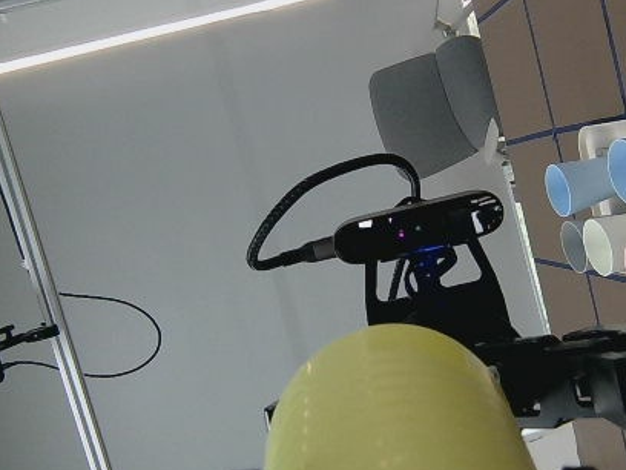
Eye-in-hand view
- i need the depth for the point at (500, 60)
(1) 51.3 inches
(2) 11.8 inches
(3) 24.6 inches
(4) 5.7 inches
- 1
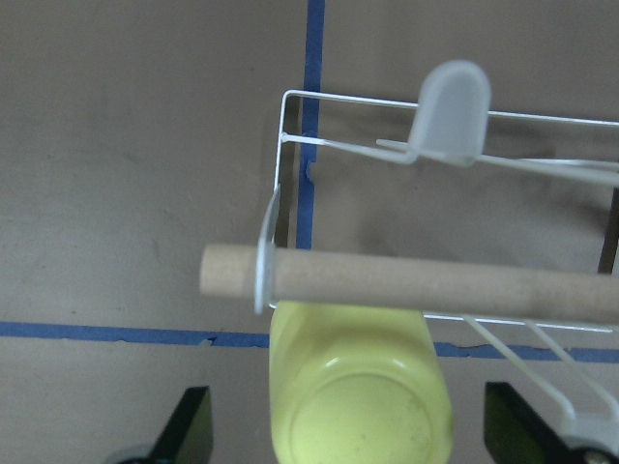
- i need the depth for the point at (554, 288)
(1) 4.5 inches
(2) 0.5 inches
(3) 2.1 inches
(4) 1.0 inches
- 1
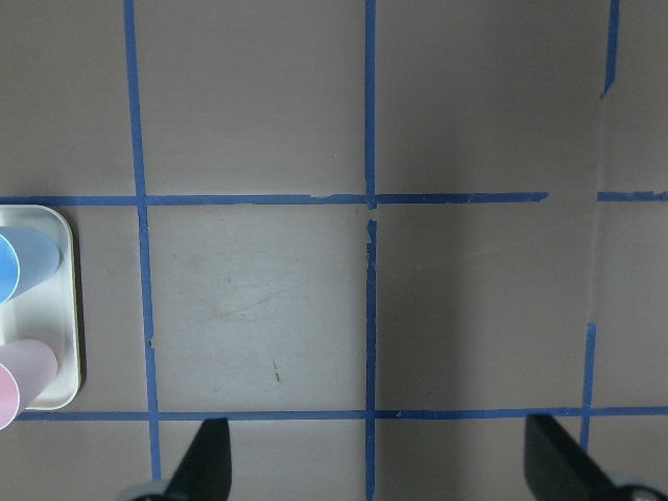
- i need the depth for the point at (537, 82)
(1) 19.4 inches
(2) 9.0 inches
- 1
